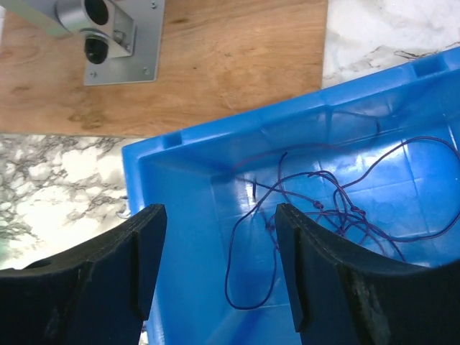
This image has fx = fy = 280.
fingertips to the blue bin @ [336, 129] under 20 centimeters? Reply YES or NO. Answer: YES
